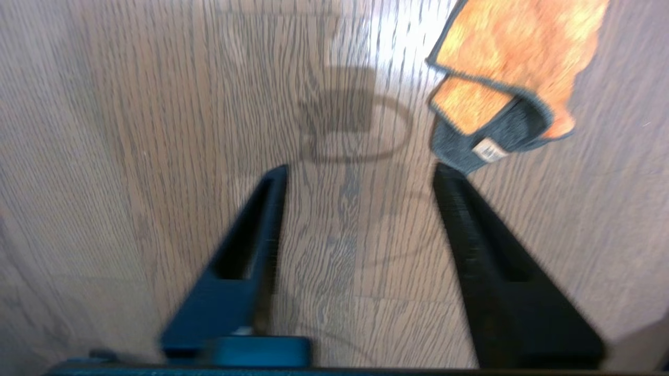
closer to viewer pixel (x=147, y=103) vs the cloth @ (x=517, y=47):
the cloth @ (x=517, y=47)
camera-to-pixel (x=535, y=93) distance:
0.234 m
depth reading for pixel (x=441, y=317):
0.405 m
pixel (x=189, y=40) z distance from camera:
0.288 m
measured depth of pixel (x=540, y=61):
0.235 m
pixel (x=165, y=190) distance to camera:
0.352 m
